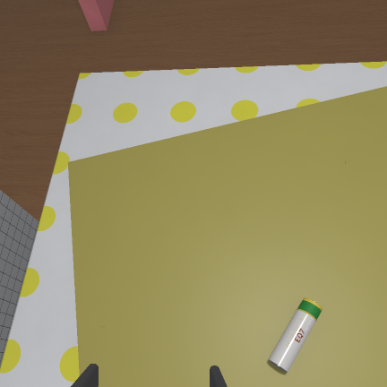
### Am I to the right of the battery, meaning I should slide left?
no

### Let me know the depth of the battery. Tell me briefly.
It's about 25.5 centimetres away.

